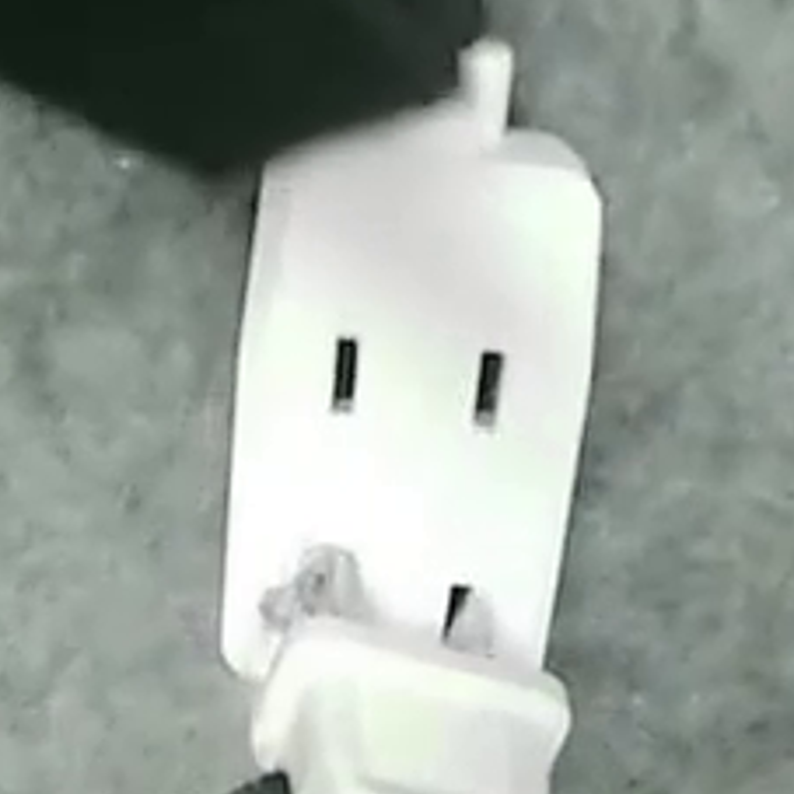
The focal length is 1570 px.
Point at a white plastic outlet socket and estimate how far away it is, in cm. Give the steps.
Location: (428, 246)
Opposite edges: (243, 351), (588, 374)
Apparent size = √((588 − 243)² + (374 − 351)²) = 346 px
Actual size ≈ 2.9 cm
Distance from the camera = focal length × actual size / apparent size = 1570 × 2.9 / 346 = 13.2 cm
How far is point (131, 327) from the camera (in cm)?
14.6
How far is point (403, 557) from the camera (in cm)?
13.8
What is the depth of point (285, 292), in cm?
12.8
